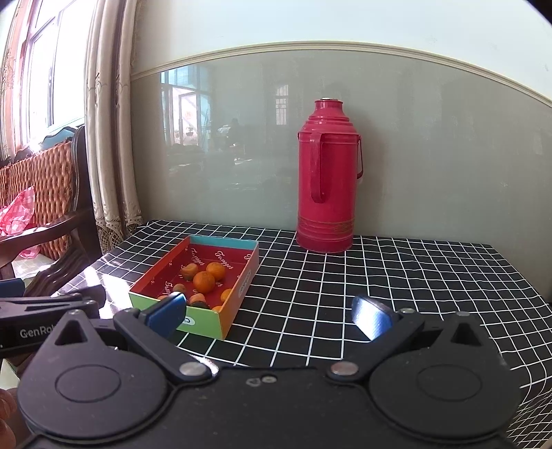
Check whether the width of the round orange tangerine seen at (204, 281) is under 0.03 metres. Yes or no?
No
